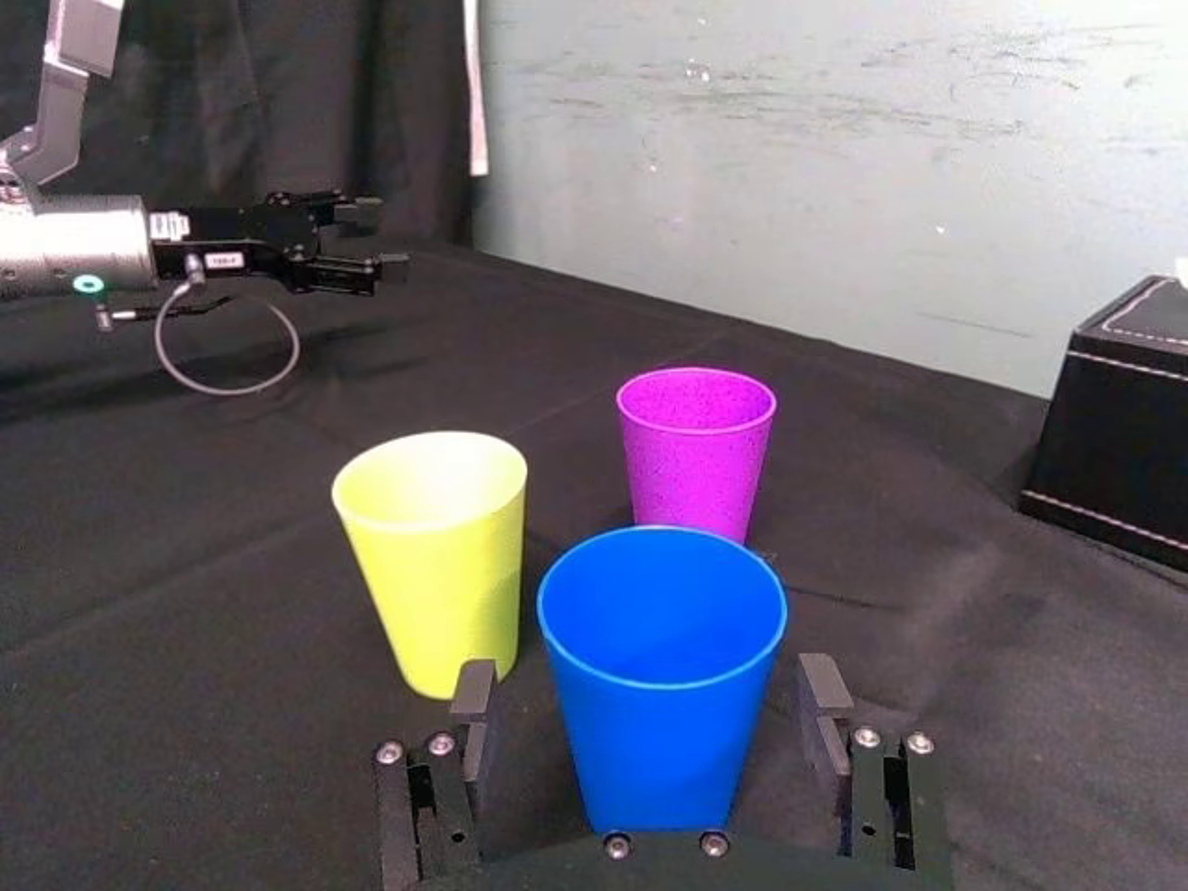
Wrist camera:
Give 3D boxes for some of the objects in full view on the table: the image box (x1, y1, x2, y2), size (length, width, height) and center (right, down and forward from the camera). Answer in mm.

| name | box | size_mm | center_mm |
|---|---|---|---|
| blue plastic cup | [536, 527, 789, 832] | [62, 60, 84] | [18, 75, 203] |

